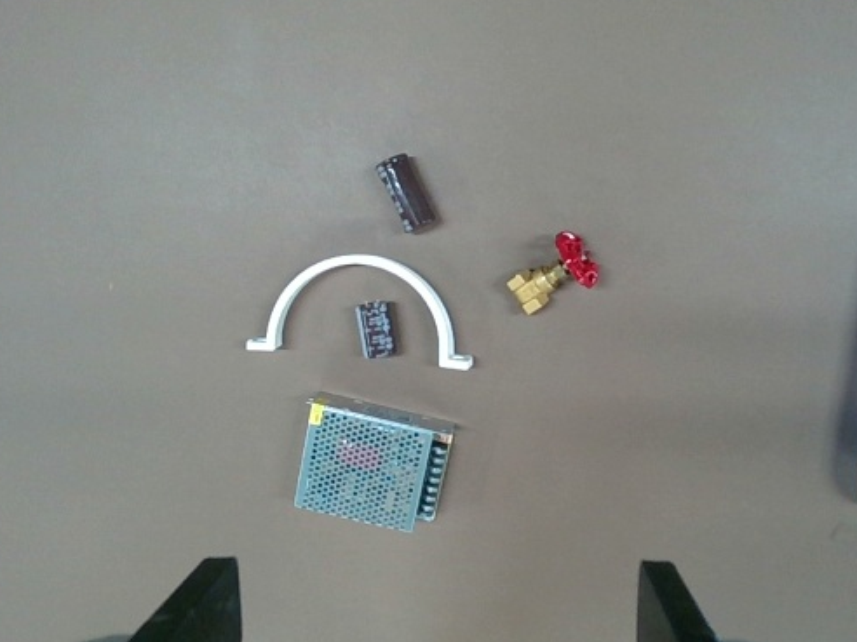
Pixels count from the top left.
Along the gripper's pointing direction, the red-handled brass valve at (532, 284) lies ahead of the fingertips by 41.5 cm.
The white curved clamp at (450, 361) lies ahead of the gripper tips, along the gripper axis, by 42.6 cm.
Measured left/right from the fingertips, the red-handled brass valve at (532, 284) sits 5.3 cm to the right.
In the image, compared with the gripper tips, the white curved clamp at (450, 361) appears higher.
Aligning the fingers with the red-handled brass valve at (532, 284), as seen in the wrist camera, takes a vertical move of 7.6 cm up.
